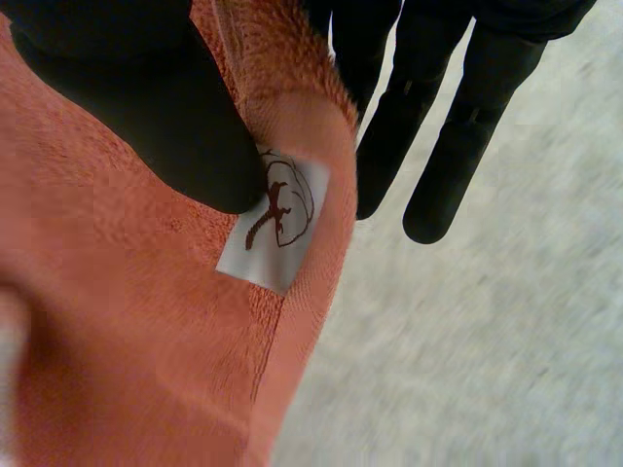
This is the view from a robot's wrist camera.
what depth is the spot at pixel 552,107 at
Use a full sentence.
The spot at pixel 552,107 is at a depth of 48.9 cm.
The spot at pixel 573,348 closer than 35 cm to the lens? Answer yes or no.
No
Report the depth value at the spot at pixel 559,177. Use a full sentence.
In this image, the depth of the spot at pixel 559,177 is roughly 48.6 cm.
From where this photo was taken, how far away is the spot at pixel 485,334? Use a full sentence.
Seen from the camera, the spot at pixel 485,334 lies at a depth of 48.3 cm.
